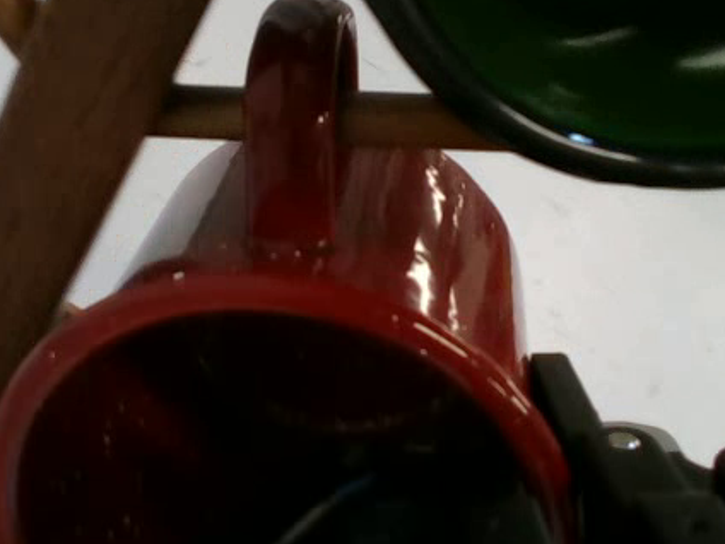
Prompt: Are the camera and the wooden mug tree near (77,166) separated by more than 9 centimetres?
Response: Yes.

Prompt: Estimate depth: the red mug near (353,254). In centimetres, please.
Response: About 13.8 centimetres from the camera.

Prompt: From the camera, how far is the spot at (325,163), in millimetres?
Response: The camera is 136 millimetres from the spot at (325,163).

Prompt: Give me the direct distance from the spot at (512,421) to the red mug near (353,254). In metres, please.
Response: Just about 0.030 metres.

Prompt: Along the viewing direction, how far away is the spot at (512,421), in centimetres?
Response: Looks like 13.4 centimetres.

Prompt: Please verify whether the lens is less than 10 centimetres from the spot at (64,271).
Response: No.

